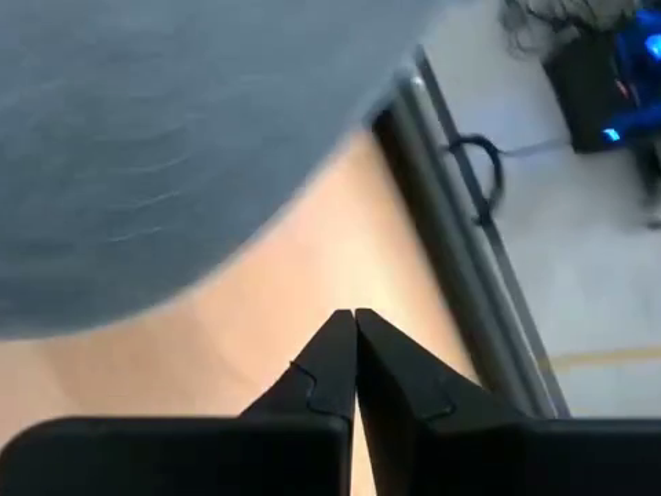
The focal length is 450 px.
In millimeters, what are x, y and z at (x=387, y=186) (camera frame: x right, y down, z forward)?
(28, -30, 223)

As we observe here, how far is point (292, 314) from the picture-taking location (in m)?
0.186

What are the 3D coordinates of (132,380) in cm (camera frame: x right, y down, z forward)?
(-6.7, 4.5, 14.7)

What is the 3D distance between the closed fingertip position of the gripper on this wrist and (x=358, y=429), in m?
0.102

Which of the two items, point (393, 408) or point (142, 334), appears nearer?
point (393, 408)

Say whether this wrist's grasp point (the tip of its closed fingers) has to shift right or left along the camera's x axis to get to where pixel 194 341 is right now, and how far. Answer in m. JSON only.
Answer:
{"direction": "left", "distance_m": 0.055}

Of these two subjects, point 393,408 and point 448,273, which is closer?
point 393,408

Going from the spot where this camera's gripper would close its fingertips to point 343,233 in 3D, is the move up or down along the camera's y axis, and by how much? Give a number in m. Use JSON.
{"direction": "up", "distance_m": 0.026}

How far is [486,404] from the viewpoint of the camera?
63mm

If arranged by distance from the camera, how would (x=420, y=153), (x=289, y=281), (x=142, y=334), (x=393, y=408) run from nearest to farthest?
(x=393, y=408) < (x=142, y=334) < (x=289, y=281) < (x=420, y=153)

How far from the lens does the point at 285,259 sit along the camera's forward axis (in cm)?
18.6

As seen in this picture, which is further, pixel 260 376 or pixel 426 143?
pixel 426 143

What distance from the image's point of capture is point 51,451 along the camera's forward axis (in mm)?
33

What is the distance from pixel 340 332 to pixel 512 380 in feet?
0.619

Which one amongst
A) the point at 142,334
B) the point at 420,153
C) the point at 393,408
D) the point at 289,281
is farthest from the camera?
the point at 420,153

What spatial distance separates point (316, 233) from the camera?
7.70 inches

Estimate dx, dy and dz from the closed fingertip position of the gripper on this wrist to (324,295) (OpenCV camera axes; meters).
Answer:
(-0.008, 0.002, 0.086)

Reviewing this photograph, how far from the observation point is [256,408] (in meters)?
0.061

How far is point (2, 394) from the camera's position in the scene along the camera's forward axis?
125 millimetres

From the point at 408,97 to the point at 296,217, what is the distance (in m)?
0.089

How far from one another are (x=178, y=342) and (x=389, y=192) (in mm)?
123

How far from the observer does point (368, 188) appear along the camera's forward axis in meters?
0.216

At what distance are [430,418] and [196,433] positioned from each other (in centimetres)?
3.5

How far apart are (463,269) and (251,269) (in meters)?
0.117

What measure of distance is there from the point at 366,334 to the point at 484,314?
16.7cm

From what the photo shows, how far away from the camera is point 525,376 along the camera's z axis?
24.9 centimetres

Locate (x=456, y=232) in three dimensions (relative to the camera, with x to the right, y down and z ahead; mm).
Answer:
(65, -8, 234)
